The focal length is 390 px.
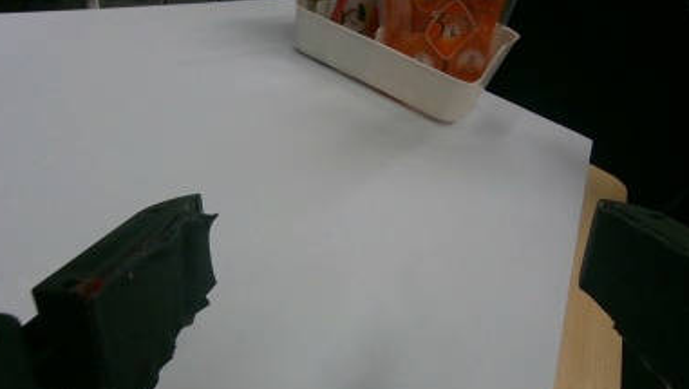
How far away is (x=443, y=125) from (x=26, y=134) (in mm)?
346

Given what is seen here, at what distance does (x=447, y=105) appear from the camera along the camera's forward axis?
397 mm

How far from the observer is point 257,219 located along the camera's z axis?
23.7cm

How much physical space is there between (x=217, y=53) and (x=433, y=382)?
361mm

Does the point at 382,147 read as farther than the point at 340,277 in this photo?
Yes

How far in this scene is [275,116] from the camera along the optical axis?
0.337 meters

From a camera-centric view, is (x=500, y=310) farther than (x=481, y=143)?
No

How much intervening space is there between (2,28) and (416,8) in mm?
358

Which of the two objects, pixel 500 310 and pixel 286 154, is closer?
pixel 500 310

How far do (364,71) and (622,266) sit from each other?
38.1cm

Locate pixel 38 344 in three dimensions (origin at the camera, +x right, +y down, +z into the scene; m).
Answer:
(-0.042, 0.021, 0.055)

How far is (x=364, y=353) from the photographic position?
187 mm

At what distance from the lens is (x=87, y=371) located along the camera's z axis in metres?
0.057

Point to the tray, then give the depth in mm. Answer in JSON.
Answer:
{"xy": [400, 67], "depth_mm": 400}

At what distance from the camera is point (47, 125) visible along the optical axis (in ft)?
0.831

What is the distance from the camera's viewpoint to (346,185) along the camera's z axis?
288mm

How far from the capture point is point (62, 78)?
29.7 centimetres

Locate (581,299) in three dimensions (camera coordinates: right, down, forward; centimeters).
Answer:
(16.4, 7.2, 26.3)
